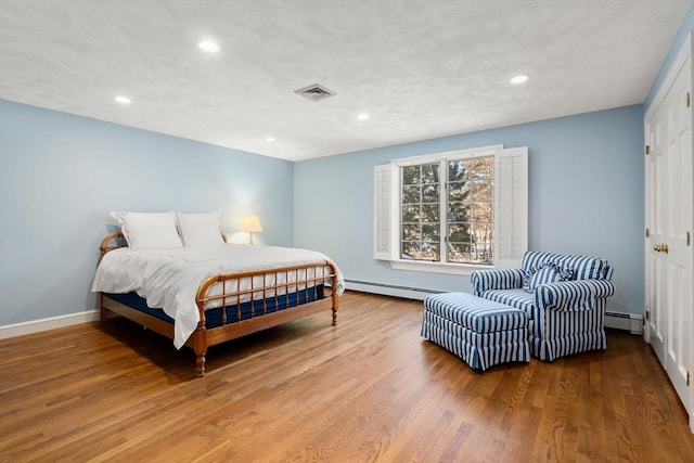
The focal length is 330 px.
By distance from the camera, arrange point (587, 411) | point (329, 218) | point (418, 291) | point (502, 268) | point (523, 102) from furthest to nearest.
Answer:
1. point (329, 218)
2. point (418, 291)
3. point (502, 268)
4. point (523, 102)
5. point (587, 411)

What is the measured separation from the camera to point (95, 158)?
3.92 metres

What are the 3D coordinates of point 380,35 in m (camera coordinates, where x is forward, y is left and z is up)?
(2.17, -0.22, 1.28)

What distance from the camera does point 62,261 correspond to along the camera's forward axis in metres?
3.71

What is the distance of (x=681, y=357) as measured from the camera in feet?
6.99

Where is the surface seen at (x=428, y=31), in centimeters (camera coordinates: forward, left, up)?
(214, -52, 128)

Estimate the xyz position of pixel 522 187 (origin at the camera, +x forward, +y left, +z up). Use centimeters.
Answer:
(397, -208, 53)

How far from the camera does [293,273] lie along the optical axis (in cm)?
343

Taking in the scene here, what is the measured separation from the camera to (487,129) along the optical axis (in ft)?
14.0

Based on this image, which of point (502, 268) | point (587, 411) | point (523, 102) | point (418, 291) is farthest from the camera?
point (418, 291)

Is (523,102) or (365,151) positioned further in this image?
(365,151)

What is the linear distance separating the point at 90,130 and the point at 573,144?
5489 millimetres

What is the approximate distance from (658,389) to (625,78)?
8.00ft

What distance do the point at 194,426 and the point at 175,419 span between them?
0.17 metres

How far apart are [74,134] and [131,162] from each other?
0.62 m

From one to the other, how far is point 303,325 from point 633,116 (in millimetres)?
4109

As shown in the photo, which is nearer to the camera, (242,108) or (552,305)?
(552,305)

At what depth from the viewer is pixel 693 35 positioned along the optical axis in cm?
180

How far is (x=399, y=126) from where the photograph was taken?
4152 mm

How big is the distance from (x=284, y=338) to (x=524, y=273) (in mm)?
2617

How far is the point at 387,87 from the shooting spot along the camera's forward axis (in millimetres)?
2990

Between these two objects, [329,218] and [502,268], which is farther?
[329,218]

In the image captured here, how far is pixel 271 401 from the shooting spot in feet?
7.15
